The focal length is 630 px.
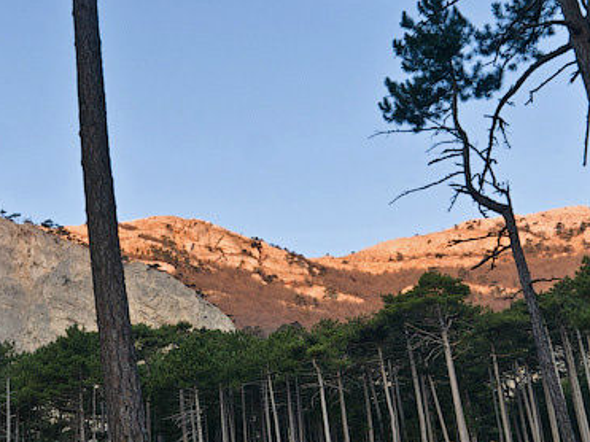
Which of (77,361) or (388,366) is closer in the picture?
(77,361)

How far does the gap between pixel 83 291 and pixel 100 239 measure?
200 ft

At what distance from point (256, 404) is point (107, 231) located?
127 ft

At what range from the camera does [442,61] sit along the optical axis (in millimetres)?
10589

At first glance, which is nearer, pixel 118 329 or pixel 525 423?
pixel 118 329

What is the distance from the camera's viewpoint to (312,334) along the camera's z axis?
3968 centimetres

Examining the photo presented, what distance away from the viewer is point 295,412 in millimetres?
41114

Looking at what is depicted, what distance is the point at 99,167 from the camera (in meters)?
5.42

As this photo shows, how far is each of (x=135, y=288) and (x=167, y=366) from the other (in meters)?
31.0

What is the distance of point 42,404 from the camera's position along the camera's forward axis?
35.4m

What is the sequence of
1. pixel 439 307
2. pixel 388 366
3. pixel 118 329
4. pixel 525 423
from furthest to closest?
pixel 525 423 > pixel 388 366 > pixel 439 307 > pixel 118 329

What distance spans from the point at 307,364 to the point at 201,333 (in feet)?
23.2

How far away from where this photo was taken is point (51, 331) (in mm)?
58661

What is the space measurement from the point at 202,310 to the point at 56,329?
1557cm

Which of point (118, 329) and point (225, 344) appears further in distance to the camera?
point (225, 344)

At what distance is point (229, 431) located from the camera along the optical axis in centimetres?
3792

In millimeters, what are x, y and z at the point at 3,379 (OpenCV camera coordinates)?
(-14211, 7650, 29629)

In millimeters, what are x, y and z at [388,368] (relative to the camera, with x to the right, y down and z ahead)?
(5333, 8677, 38565)

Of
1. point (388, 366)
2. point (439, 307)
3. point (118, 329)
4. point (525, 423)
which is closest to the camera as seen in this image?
point (118, 329)

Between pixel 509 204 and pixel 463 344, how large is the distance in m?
26.0

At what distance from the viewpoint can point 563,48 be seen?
319 inches

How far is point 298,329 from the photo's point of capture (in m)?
41.5

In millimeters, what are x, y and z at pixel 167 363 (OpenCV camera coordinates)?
(-6986, 7594, 33601)
